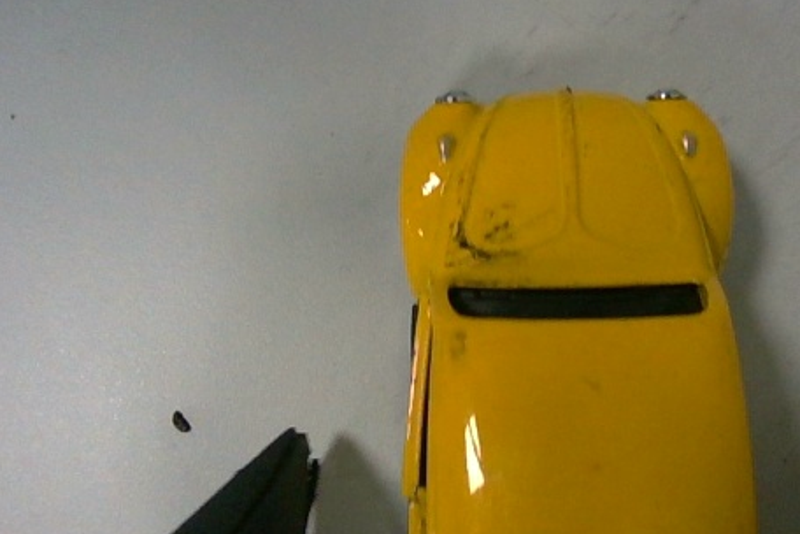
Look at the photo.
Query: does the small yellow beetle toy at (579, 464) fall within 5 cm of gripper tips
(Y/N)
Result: Y
